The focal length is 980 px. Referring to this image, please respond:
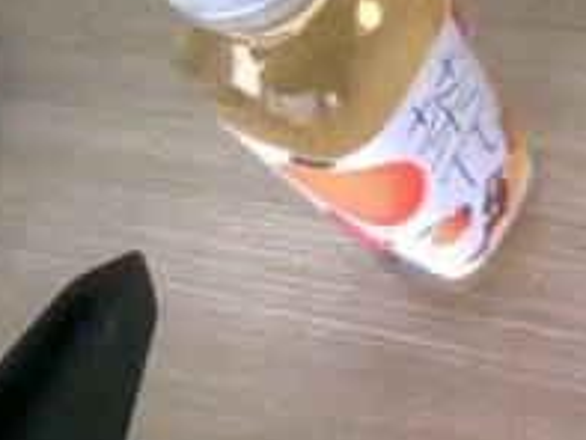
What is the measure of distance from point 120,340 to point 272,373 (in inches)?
10.32

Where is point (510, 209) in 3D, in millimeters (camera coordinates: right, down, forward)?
(77, -4, 337)

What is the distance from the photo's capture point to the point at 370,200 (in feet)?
0.91

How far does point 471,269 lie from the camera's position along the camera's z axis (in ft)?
1.12

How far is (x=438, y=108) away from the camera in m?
0.26

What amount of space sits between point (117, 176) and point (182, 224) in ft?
0.14

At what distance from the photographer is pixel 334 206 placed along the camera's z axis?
292mm

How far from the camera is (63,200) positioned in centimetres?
44.2

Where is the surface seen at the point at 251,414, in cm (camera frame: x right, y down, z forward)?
(-1.5, 7.4, 36.9)

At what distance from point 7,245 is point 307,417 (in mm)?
163

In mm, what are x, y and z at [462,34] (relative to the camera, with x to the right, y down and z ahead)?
(46, -49, 262)

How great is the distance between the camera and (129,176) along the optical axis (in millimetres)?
434

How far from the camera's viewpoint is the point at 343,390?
35.9cm

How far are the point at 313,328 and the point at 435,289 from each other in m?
0.05

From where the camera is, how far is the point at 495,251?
358 millimetres

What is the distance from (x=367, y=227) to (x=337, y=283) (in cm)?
7.9

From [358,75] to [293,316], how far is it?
0.16m

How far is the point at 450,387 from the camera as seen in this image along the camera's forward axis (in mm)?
344
